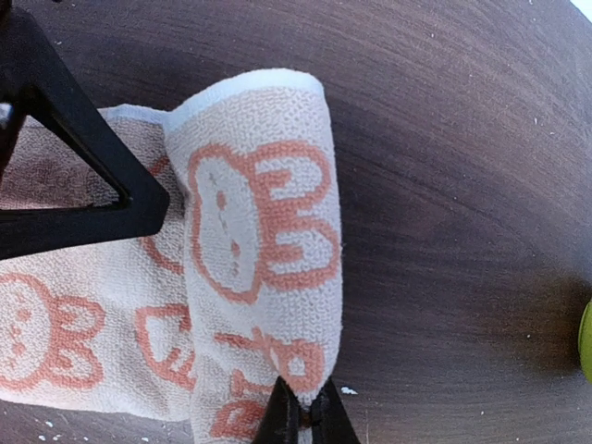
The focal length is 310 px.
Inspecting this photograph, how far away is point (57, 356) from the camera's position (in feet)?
0.315

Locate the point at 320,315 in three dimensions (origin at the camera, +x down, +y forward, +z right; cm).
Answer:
(2.4, 7.7, 0.5)

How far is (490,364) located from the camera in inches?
6.08

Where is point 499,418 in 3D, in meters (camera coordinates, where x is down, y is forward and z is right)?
(0.134, 0.153, 0.135)

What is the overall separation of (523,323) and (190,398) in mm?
200

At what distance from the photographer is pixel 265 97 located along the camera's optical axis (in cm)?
8.2

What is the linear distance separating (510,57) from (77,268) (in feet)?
1.045

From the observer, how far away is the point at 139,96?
132 mm

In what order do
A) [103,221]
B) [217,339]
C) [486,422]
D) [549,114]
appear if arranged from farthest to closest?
[549,114], [486,422], [217,339], [103,221]

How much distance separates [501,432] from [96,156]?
10.61 inches

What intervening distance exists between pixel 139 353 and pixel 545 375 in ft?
0.862

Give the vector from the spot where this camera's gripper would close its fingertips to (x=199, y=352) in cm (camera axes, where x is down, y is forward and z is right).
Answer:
(-0.5, 1.4, -3.9)

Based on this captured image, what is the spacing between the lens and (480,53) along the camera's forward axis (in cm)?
18.6

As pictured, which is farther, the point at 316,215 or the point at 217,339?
the point at 217,339

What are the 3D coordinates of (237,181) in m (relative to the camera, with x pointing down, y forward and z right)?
(-0.011, 0.086, -0.018)

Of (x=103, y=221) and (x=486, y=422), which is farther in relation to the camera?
(x=486, y=422)

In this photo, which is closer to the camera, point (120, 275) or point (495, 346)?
point (120, 275)

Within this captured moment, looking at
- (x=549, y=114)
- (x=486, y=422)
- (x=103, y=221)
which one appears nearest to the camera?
(x=103, y=221)

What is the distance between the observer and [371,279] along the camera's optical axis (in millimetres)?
145

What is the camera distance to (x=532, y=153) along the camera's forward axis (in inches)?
7.23

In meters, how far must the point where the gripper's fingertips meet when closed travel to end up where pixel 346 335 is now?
0.051

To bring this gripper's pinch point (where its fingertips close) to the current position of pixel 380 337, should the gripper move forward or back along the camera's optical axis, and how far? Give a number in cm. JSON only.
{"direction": "forward", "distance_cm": 5.0}

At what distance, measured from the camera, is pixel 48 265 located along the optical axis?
0.100 metres

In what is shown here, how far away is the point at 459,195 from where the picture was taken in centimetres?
16.2

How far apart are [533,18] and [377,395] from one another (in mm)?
381

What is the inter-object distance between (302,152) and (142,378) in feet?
0.352

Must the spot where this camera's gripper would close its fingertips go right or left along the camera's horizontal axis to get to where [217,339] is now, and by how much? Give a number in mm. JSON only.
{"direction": "left", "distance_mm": 30}
